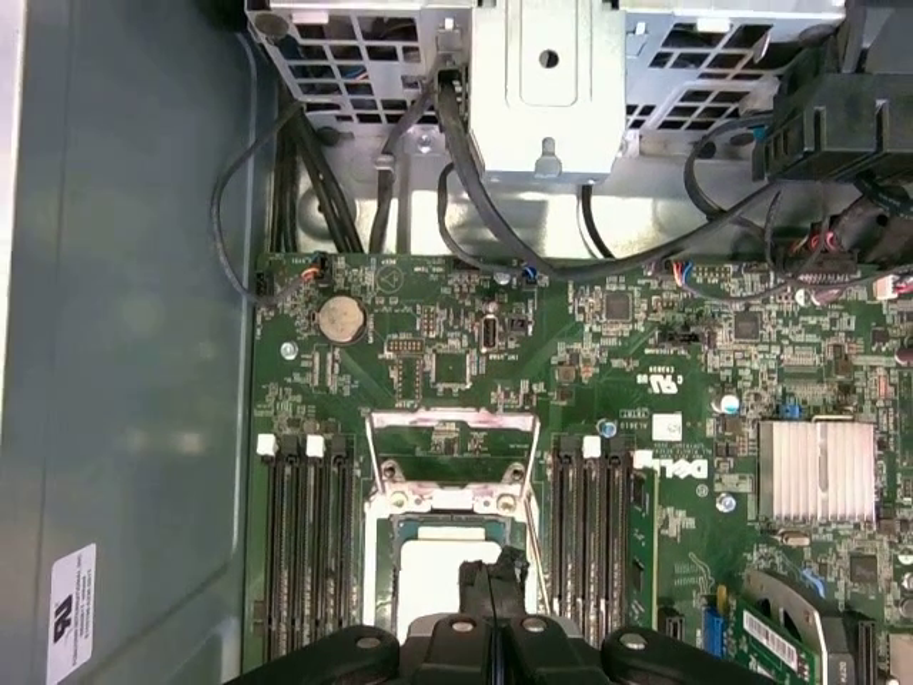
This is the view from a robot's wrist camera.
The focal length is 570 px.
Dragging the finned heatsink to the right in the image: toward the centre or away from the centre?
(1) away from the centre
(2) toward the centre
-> (1) away from the centre
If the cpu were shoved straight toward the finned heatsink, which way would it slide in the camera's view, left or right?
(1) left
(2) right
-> (2) right
